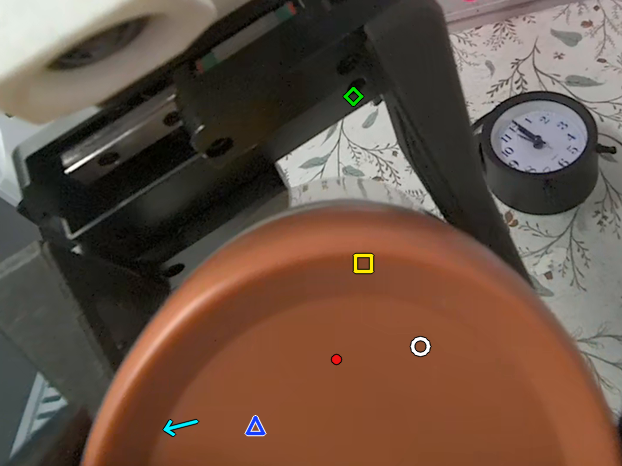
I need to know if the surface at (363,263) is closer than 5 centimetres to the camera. No
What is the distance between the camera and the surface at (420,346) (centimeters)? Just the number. 8.0
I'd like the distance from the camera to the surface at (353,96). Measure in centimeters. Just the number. 16.2
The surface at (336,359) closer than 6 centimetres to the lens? No
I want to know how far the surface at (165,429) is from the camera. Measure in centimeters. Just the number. 8.4
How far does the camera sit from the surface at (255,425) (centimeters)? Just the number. 8.3
